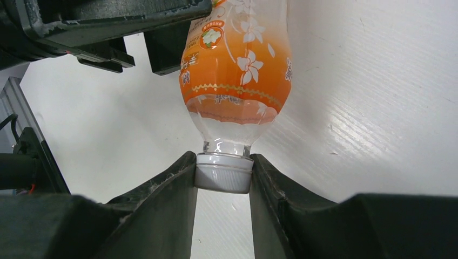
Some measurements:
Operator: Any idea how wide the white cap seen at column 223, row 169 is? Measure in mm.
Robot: 18 millimetres
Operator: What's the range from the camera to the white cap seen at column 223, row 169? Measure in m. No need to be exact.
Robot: 0.11 metres
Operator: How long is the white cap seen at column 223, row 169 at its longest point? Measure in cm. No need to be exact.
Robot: 3 centimetres
